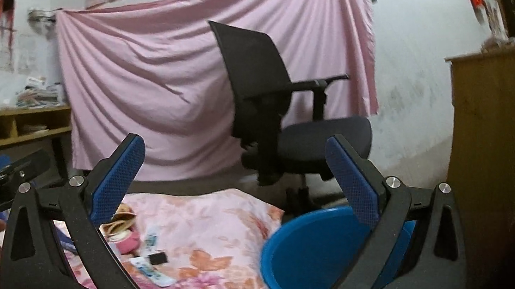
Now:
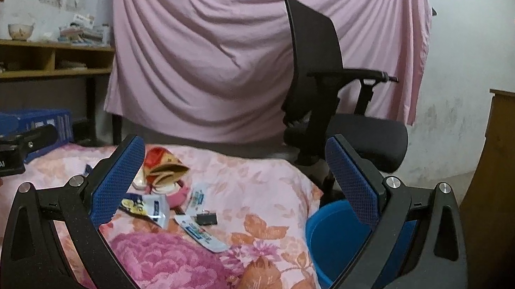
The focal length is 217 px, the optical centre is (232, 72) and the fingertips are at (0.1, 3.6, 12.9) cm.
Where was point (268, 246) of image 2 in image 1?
[211, 277]
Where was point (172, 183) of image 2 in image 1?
[123, 230]
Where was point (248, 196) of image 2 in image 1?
[195, 231]
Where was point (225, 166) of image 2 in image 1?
[173, 207]
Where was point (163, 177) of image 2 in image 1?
[116, 226]
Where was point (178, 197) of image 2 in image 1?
[129, 242]
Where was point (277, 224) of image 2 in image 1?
[221, 255]
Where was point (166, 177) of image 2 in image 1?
[118, 225]
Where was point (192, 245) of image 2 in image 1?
[144, 282]
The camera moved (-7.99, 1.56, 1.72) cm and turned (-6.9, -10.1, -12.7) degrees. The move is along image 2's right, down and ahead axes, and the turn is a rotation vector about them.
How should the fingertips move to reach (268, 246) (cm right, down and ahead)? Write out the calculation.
In image 1: (211, 277)
Lens distortion: too large to triangulate
Depth by eye ≈ 17.6 cm
Right of the camera ≈ 4.0 cm
Down from the camera ≈ 19.0 cm
From the fingertips = (right, down, depth) − fingertips = (4.0, 19.0, 17.6) − (0.1, 3.6, 12.9) = (3.9, 15.4, 4.7) cm
Between the fingers? no
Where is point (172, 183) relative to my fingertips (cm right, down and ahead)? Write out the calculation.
In image 1: (123, 230)
Lens distortion: too large to triangulate
Depth by eye ≈ 26.8 cm
Right of the camera ≈ -8.4 cm
Down from the camera ≈ 15.7 cm
From the fingertips = (right, down, depth) − fingertips = (-8.4, 15.7, 26.8) − (0.1, 3.6, 12.9) = (-8.5, 12.1, 13.9) cm
Between the fingers? no
